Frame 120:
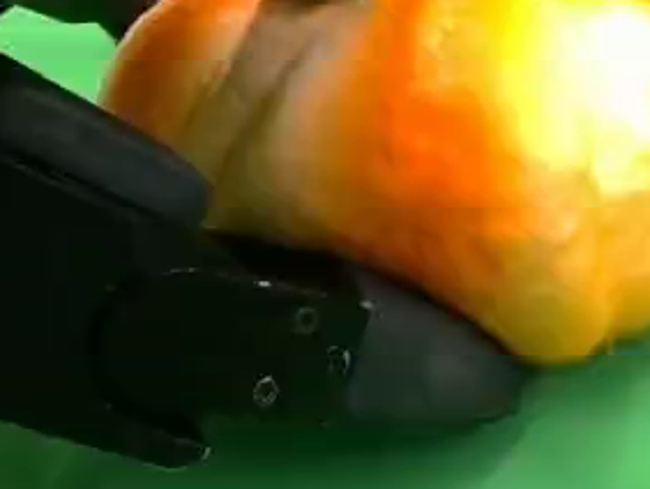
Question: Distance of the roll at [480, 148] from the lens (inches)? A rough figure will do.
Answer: 4

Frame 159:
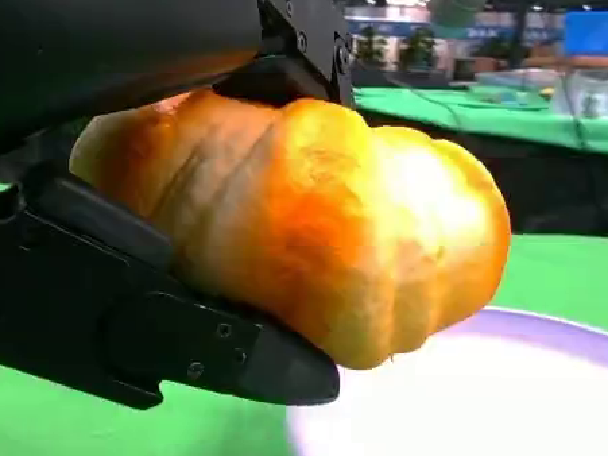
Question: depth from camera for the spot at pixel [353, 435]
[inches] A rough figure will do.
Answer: 9

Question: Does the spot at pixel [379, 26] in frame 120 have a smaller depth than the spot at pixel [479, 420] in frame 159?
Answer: Yep.

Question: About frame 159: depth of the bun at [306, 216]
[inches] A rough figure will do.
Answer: 4

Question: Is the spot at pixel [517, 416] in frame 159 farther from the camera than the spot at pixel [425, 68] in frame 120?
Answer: Yep.

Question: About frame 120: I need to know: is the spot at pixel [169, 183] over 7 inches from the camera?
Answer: Nope.

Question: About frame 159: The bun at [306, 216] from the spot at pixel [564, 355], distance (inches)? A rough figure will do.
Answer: 9

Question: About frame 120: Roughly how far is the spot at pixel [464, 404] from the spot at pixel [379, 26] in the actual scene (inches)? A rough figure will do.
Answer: 2

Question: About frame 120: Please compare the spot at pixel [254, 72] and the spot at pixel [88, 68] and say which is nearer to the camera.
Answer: spot at pixel [254, 72]

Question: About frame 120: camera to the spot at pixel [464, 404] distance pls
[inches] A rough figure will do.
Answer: 4

